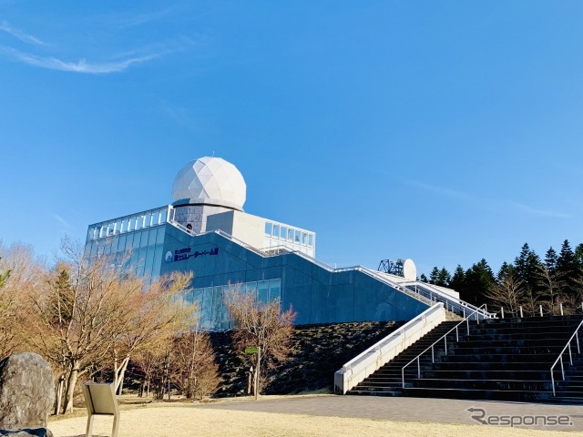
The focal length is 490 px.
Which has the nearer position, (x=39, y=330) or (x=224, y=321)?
(x=39, y=330)

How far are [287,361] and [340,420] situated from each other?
16149 mm

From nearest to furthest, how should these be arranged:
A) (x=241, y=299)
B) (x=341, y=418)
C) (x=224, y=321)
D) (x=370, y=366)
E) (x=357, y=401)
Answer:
(x=341, y=418), (x=357, y=401), (x=370, y=366), (x=241, y=299), (x=224, y=321)

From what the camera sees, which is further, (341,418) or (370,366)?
(370,366)

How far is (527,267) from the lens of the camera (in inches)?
2359

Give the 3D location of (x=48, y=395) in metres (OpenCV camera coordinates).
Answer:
(-4.96, 3.62, 10.05)

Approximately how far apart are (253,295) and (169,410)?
1842 cm

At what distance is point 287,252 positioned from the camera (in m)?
36.9

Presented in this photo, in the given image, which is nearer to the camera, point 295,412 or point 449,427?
point 449,427

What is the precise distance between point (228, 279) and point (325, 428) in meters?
29.7

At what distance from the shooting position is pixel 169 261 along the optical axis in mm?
44500

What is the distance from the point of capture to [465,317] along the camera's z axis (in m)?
27.9

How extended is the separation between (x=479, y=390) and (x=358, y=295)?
14859 mm

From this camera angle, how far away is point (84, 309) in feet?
57.4

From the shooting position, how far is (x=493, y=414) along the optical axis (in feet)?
39.0

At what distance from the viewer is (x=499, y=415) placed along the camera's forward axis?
11.8m

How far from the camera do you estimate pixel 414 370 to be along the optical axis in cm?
1978

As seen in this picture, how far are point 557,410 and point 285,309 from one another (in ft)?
74.6

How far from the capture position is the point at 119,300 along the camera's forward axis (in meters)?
17.9

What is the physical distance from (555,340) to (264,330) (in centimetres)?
1377

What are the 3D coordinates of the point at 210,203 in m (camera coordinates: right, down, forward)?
(-7.93, -1.48, 48.41)

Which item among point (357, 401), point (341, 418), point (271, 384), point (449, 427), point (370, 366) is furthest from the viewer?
point (271, 384)

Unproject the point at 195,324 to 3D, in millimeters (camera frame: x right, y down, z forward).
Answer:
(-5143, 5680, 26328)
